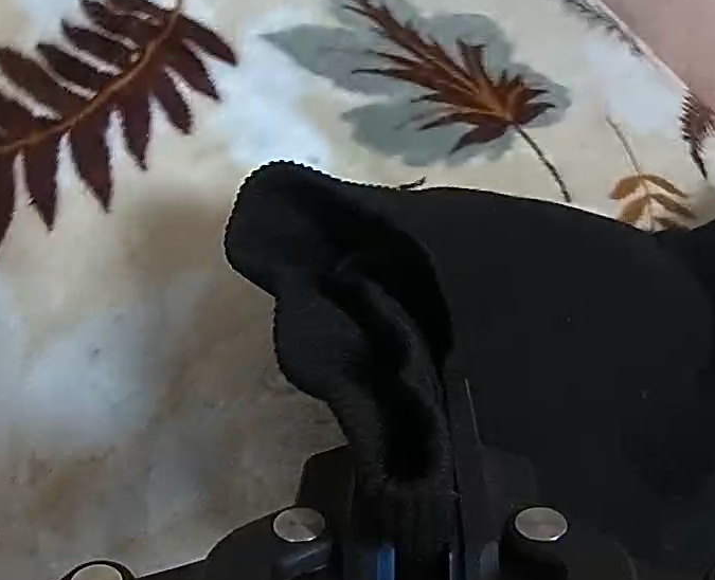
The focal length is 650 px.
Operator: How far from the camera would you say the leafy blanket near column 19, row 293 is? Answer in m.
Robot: 0.138 meters
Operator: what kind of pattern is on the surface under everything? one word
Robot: Leaves
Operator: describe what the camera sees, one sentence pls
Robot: A dark gripper with round silver screws is at the bottom edge, up against bunched black fabric that lies on a pale surface printed with brown and grey-green leaves.
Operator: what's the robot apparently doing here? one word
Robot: Grasping
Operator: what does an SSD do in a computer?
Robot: It stores data on flash memory and keeps it even when the power is off.
